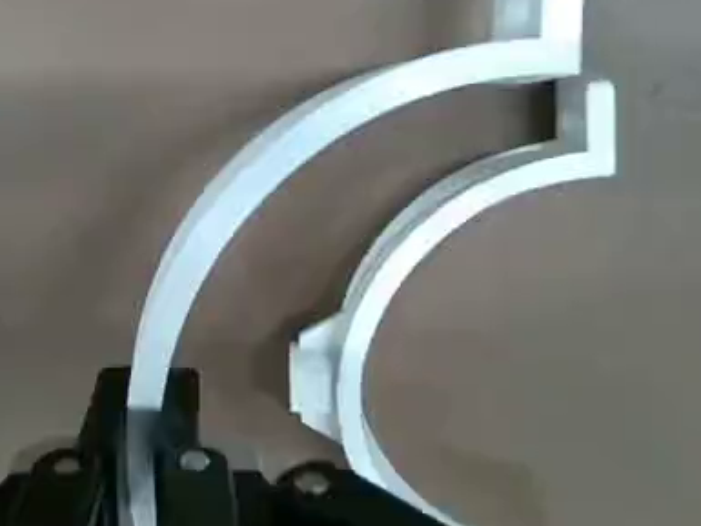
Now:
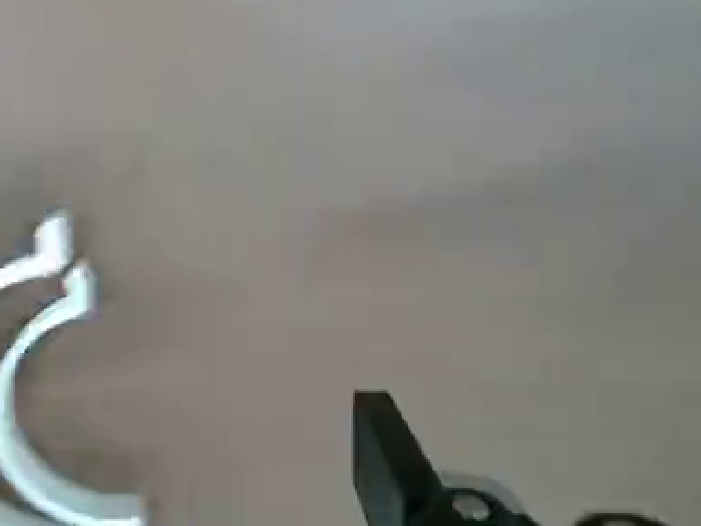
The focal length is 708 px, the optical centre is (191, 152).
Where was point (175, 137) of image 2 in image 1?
out of view
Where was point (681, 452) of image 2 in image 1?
out of view
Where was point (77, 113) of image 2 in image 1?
out of view
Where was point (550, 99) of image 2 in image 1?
out of view
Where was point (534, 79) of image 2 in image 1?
out of view
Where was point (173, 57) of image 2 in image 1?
out of view
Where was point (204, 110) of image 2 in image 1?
out of view
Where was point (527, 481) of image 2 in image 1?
out of view
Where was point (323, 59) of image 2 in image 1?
out of view
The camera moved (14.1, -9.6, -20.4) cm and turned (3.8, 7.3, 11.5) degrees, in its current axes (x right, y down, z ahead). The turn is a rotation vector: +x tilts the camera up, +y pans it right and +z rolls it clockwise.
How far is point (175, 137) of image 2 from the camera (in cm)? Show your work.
Match in image 1: out of view, so can't triangulate
Estimated depth ≈ 37.9 cm
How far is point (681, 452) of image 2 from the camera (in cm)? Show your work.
Match in image 1: out of view, so can't triangulate
Estimated depth ≈ 39.5 cm
